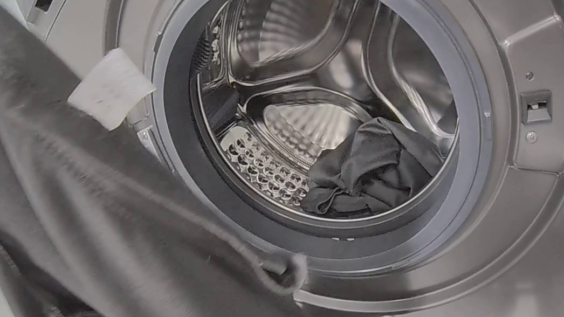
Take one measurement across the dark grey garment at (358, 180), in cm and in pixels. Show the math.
Real size ≈ 18.8 cm
Endpoints: (313, 214), (421, 135)
Apparent size = √((421 - 313)² + (214 - 135)²) = 134 px
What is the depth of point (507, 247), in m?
0.195
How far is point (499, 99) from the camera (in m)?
0.147
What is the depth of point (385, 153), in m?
0.351
